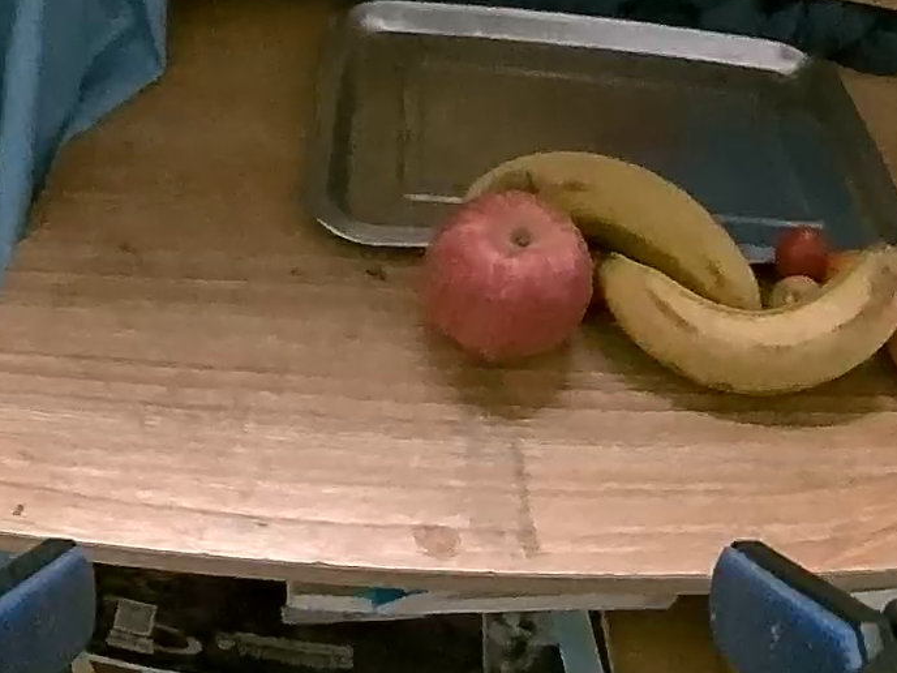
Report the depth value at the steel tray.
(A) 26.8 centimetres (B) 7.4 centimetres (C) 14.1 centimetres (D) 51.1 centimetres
D
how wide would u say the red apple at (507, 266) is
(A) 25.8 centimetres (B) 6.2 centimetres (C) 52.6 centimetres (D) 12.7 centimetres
B
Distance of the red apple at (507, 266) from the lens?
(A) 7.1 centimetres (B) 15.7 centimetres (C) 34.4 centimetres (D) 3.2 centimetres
C
